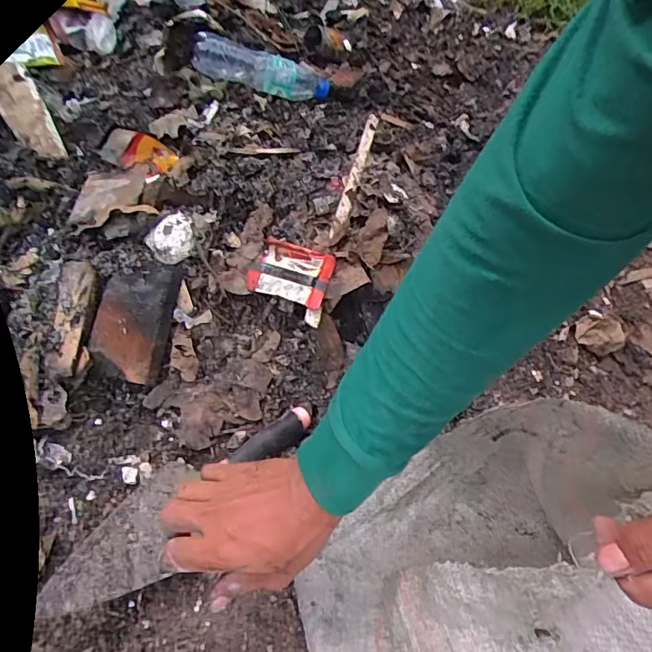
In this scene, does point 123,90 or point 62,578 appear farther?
point 123,90

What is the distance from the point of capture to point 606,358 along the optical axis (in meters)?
0.722

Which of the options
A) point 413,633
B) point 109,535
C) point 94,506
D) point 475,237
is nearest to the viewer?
point 475,237

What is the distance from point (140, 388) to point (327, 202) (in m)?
0.350

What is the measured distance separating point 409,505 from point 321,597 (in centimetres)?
13.7

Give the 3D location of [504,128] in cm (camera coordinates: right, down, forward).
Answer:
(9.7, -10.8, 27.9)

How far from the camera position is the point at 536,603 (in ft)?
1.253

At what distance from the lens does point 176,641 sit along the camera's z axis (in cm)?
52.0

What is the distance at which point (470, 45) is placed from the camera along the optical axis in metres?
1.370

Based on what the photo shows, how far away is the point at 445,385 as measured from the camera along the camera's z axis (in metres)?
0.335

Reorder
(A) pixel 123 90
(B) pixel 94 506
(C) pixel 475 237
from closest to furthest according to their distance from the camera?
1. (C) pixel 475 237
2. (B) pixel 94 506
3. (A) pixel 123 90

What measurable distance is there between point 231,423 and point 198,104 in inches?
22.93

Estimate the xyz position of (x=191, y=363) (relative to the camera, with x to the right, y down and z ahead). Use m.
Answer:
(-0.171, 0.048, 0.650)

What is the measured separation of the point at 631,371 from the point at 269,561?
58.6cm

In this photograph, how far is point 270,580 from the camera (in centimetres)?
40.4

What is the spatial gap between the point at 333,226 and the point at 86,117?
51.1 cm

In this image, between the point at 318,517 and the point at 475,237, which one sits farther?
the point at 318,517

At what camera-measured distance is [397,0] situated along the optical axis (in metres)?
1.478

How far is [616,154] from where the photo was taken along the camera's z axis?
0.233 m

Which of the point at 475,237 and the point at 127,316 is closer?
the point at 475,237

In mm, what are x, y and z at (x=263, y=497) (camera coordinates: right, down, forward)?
(-49, 136, 404)

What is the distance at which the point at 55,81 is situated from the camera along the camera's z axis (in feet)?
2.864

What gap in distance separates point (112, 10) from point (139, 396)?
2.457 ft
